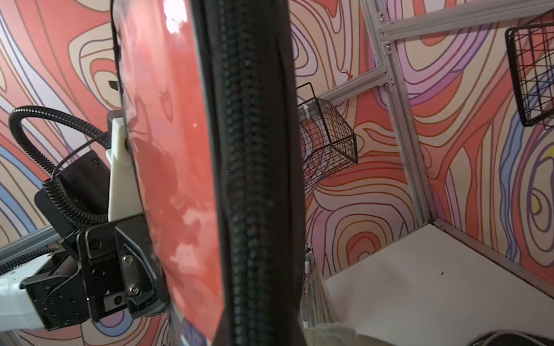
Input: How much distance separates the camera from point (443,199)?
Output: Roughly 0.797 m
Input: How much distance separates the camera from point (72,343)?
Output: Roughly 0.707 m
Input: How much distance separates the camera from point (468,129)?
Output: Roughly 0.631 m
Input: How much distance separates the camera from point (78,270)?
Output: Roughly 0.295 m
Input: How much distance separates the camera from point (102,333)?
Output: Roughly 0.720 m
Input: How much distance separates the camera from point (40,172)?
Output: Roughly 0.606 m
